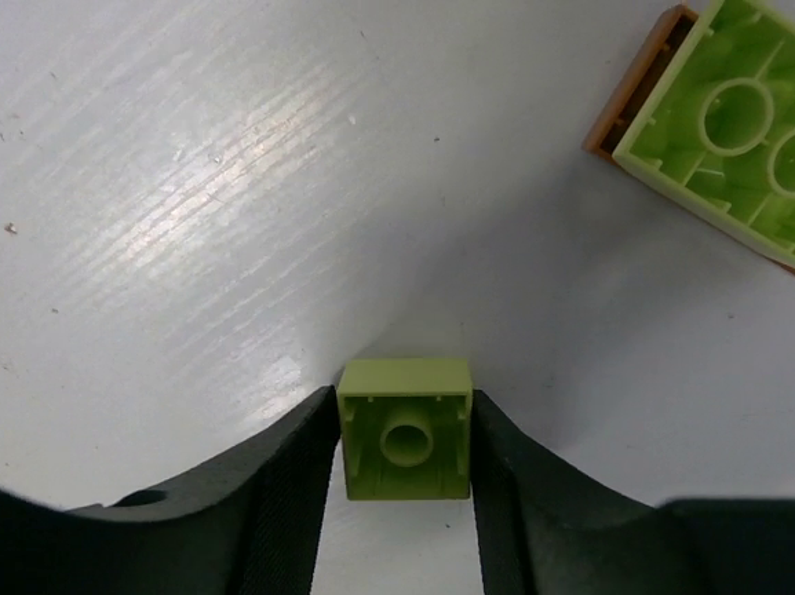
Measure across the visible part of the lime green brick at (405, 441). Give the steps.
Physical size ~ 3.5 cm
Opposite edges: (405, 360), (405, 499)
Apparent size = 499 - 360 = 139 px
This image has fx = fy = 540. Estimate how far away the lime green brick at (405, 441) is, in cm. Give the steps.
Depth = focal length * physical size / apparent size = 540 * 3.5 / 139 = 13.6 cm
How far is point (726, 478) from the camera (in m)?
0.159
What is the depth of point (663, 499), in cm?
16.2
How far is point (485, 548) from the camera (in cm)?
10.9
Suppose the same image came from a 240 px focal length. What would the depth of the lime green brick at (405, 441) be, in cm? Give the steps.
Depth = focal length * physical size / apparent size = 240 * 3.5 / 139 = 6.0 cm
